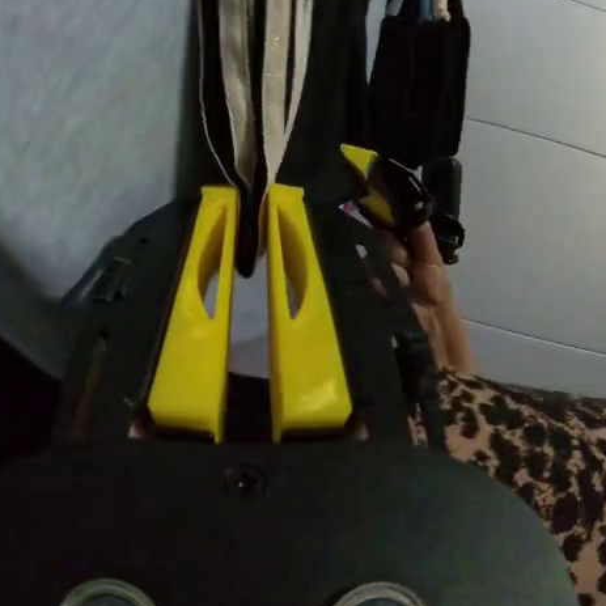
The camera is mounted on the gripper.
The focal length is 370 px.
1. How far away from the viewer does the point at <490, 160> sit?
97.3 centimeters, roughly.
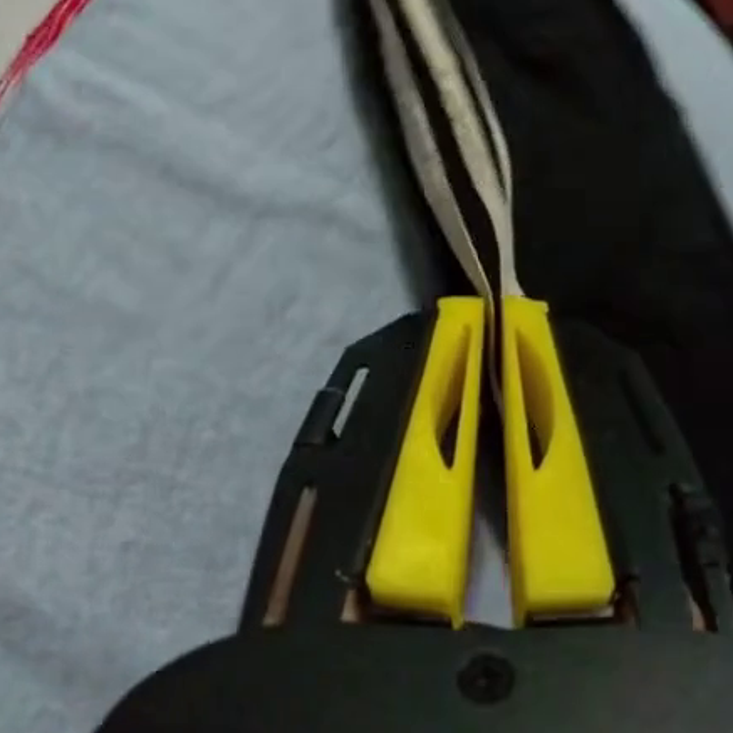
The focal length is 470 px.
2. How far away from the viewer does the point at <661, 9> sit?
41.9 centimeters, roughly.
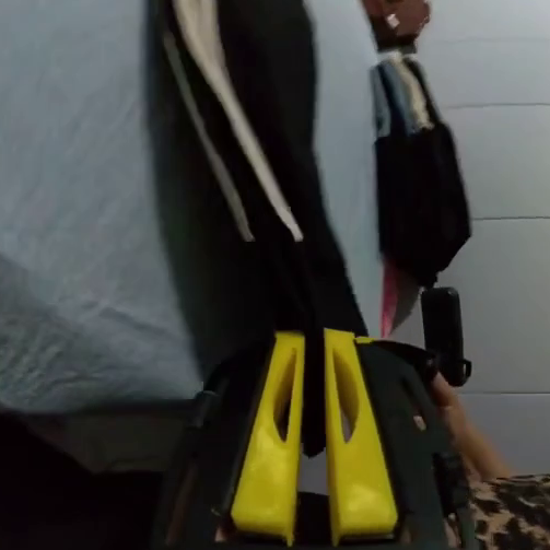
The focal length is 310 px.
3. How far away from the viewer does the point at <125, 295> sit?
14.5 centimeters, roughly.
